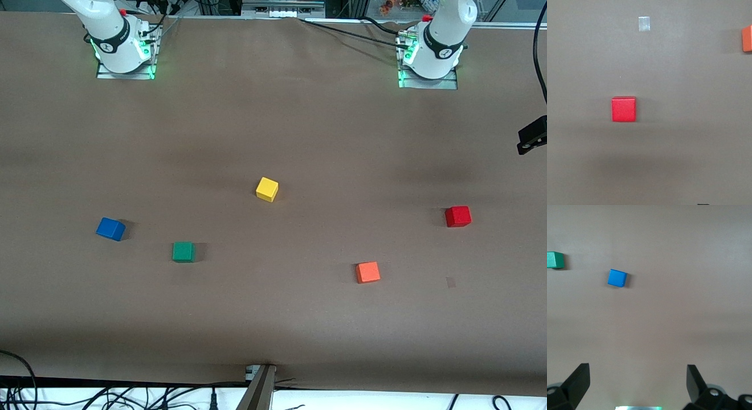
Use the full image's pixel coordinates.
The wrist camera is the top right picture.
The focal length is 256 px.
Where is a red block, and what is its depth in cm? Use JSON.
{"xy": [623, 110], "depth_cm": 53.6}
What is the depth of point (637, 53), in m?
0.562
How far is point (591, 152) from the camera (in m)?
0.603
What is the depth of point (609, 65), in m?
0.568
